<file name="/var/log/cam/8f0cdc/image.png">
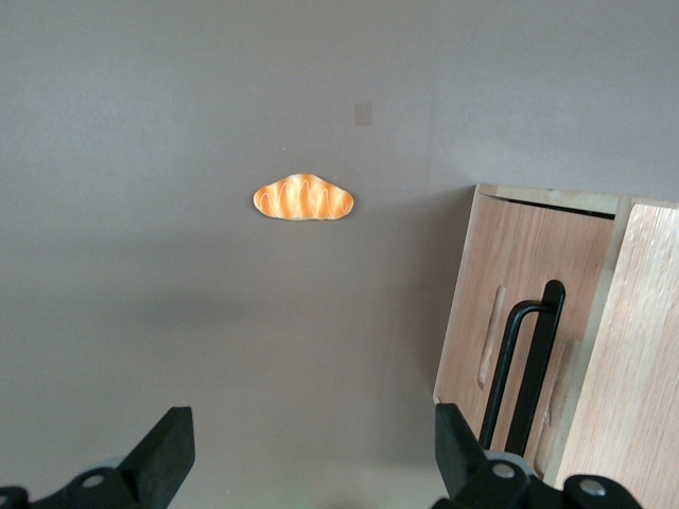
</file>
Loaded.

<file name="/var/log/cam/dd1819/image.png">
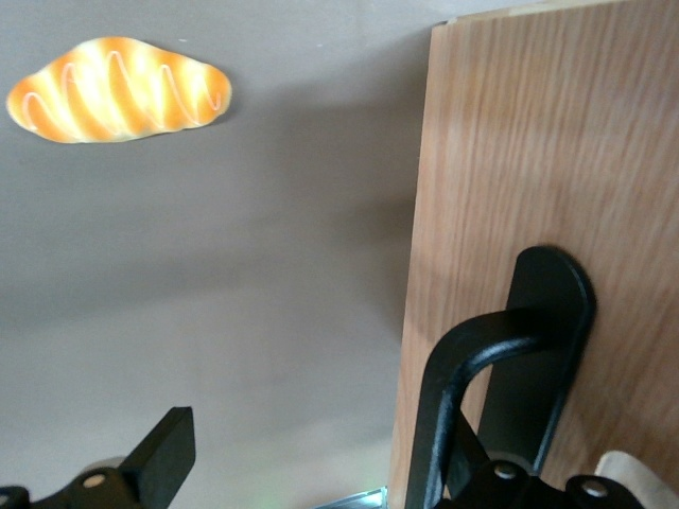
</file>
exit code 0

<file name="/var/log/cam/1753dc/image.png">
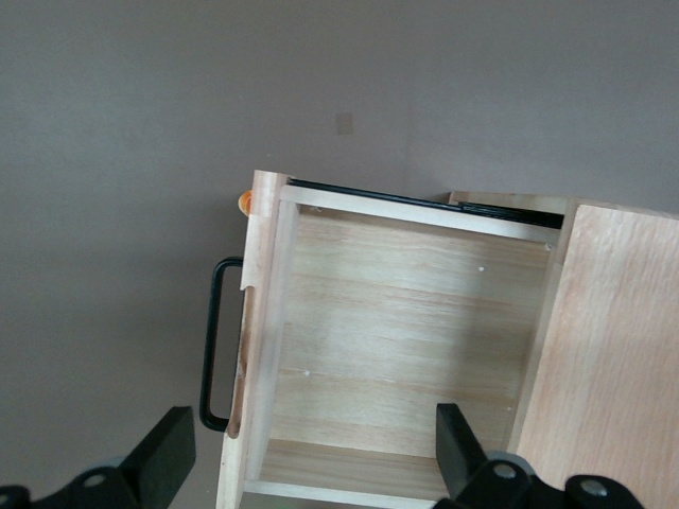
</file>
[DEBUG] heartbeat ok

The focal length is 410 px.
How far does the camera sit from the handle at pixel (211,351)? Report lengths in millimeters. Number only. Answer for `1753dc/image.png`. 373
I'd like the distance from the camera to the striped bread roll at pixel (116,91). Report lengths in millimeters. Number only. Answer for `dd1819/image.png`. 256
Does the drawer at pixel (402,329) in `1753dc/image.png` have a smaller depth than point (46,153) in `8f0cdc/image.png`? Yes
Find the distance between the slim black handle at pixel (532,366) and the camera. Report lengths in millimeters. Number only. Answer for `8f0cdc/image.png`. 363
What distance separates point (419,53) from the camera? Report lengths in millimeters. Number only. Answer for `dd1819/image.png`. 328
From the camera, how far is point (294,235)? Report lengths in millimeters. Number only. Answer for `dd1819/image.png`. 368
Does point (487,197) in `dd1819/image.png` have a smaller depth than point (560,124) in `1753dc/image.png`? Yes
